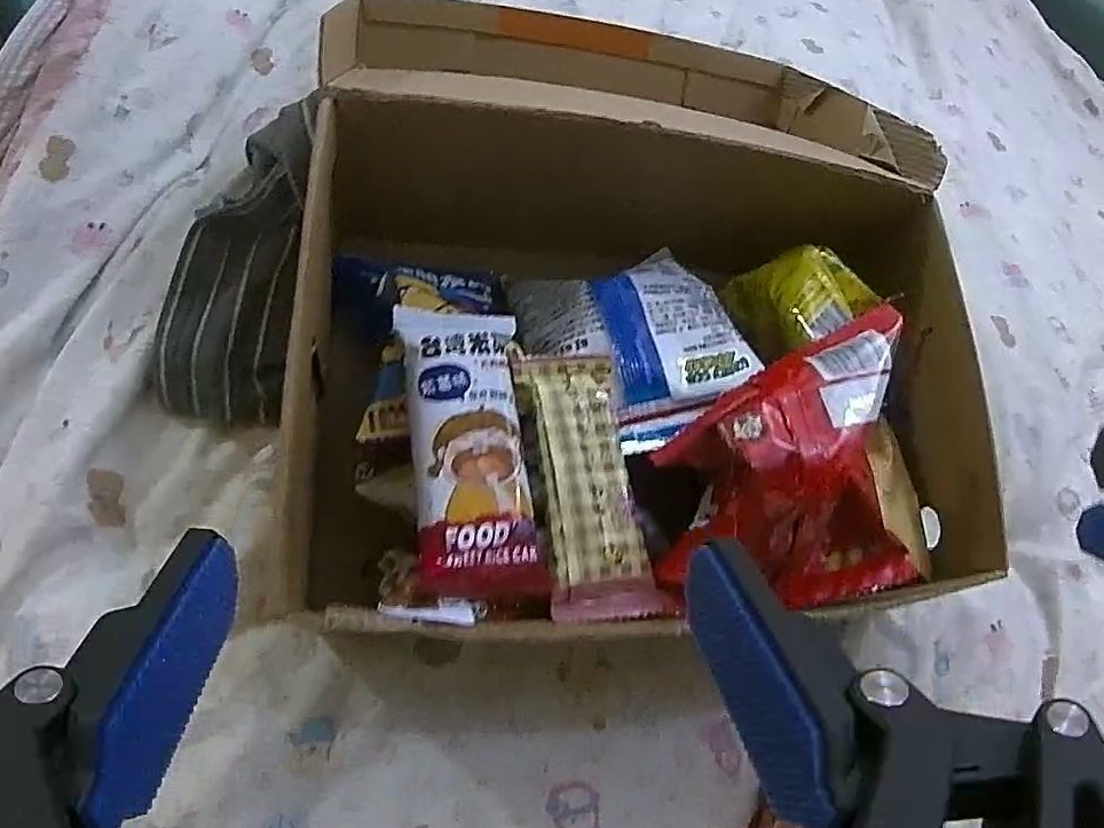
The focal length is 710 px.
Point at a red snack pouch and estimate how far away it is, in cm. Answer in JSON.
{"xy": [476, 535], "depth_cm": 21.4}
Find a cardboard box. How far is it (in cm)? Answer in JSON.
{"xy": [514, 142], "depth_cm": 26.7}
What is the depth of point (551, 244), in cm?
33.8
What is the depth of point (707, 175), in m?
0.28
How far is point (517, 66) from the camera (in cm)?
40.7
